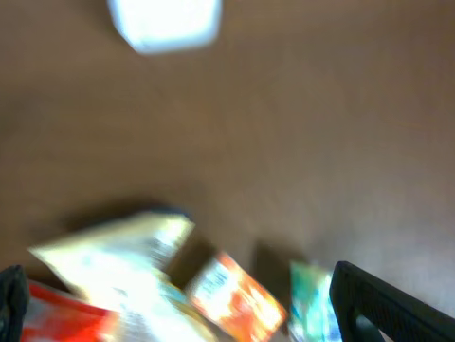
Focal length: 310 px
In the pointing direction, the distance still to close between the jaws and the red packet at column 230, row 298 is 0.11 m.
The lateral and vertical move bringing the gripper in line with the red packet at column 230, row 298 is 0.04 m to the right and 0.13 m down.
